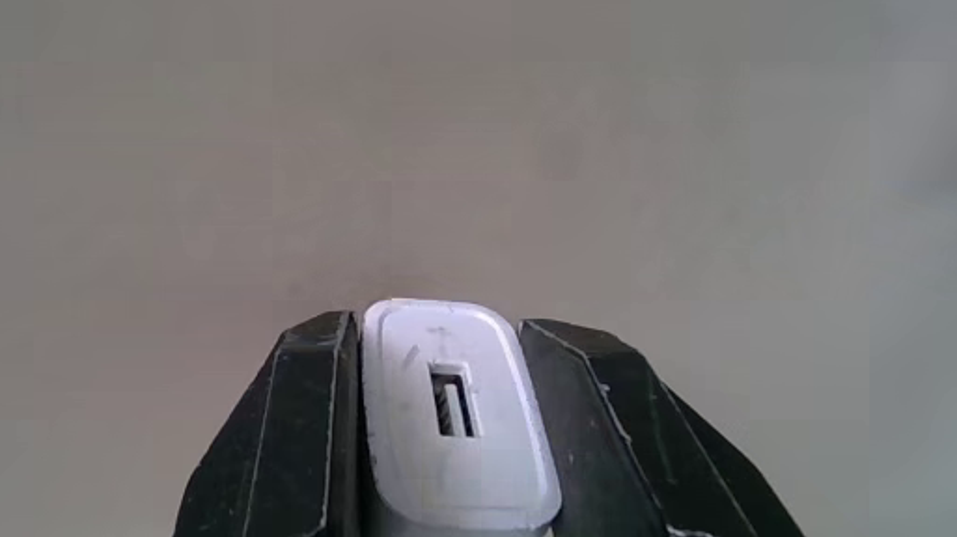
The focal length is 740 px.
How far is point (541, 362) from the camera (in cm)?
9.2
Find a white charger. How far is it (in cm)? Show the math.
Location: (469, 495)
Edges: (375, 495), (560, 495)
Size in pixels = 560 - 375 = 185 px
True size ~ 2.1 cm
Distance = focal length * true size / size in pixels = 740 * 2.1 / 185 = 8.4 cm
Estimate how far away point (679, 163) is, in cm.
12.3
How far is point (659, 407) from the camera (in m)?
0.073
